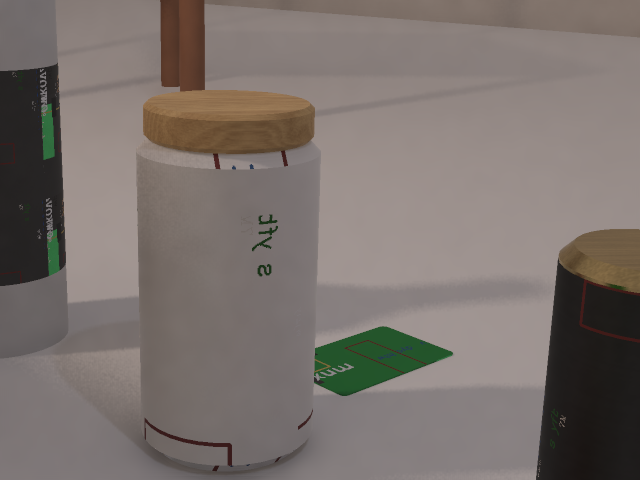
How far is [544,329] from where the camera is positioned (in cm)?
60.7

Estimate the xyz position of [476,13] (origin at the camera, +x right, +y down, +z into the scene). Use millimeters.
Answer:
(433, -626, 2851)

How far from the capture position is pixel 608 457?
0.947 ft

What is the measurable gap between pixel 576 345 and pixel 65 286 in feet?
1.155

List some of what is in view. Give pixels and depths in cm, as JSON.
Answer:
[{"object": "jar", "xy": [227, 275], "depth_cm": 40.4}]

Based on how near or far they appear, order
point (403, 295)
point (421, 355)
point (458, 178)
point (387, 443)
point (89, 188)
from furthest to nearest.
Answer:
point (458, 178)
point (89, 188)
point (403, 295)
point (421, 355)
point (387, 443)

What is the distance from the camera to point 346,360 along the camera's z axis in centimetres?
55.1

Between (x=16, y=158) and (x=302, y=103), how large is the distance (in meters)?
0.174

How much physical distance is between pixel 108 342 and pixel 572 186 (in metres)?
0.547

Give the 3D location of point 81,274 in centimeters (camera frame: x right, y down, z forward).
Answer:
(-15.7, 2.3, 67.8)

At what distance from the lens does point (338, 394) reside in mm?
511

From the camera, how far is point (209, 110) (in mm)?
400

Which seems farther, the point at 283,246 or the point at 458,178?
the point at 458,178

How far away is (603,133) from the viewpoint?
4.109 ft

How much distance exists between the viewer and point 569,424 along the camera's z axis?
29.6cm

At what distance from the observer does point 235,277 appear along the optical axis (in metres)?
0.405

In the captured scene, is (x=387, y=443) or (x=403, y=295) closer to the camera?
(x=387, y=443)

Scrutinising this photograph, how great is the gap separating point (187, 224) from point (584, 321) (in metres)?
0.172
